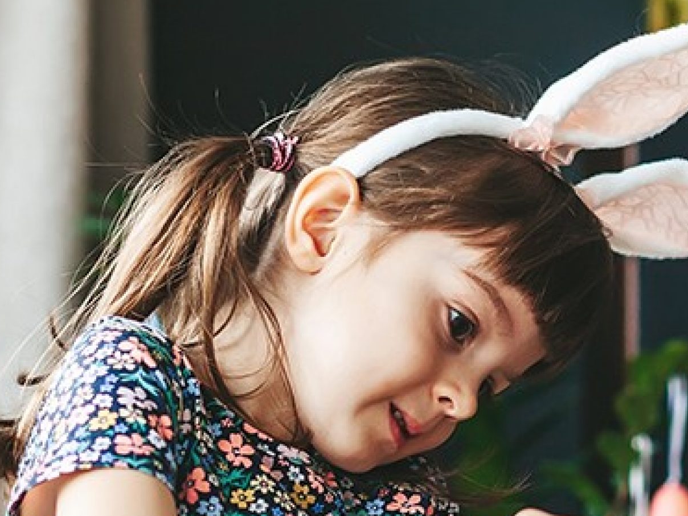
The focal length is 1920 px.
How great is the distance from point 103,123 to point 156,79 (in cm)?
16

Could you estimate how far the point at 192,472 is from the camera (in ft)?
3.87

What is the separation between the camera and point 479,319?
118 centimetres

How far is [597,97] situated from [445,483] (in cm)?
41

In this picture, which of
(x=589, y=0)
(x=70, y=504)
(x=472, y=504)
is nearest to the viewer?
(x=70, y=504)

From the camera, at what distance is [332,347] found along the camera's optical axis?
119 cm

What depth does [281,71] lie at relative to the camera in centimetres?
251

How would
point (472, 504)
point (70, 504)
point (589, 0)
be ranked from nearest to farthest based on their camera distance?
point (70, 504) < point (472, 504) < point (589, 0)

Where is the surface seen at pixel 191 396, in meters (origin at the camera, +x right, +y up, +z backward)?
(-0.09, -0.09, -1.18)

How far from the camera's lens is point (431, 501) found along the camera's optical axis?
133 cm

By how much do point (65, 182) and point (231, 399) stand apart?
38.9 inches

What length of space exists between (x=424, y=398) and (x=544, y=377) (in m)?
0.31

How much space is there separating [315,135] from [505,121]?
0.16 meters

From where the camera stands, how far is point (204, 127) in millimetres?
2482

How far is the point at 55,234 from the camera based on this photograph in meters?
2.18

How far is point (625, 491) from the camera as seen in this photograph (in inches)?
84.7

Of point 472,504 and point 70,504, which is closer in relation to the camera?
point 70,504

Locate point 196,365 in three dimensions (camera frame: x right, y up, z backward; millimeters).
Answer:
(-95, -69, -1234)

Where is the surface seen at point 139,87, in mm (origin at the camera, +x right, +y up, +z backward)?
(-248, 206, -2325)

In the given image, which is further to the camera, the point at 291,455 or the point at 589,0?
the point at 589,0

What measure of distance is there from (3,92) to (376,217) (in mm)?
1071

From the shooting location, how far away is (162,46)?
249 cm

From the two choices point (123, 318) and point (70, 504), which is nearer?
point (70, 504)
